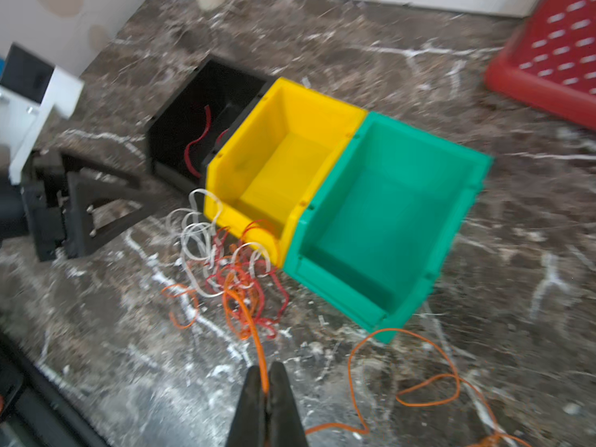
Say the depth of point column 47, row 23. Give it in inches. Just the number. 19.2
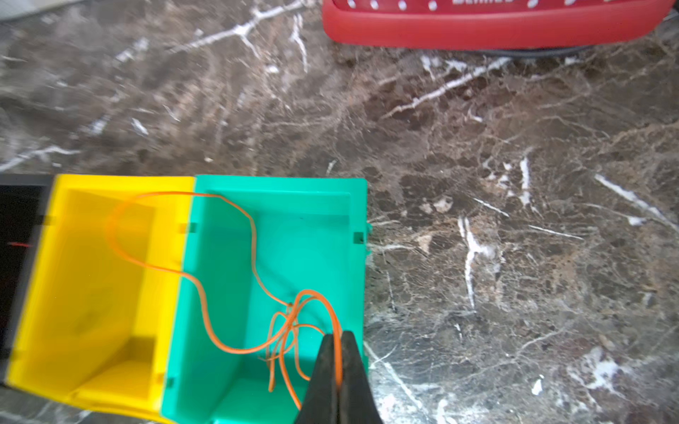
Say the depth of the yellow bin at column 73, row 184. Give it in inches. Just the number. 7.2
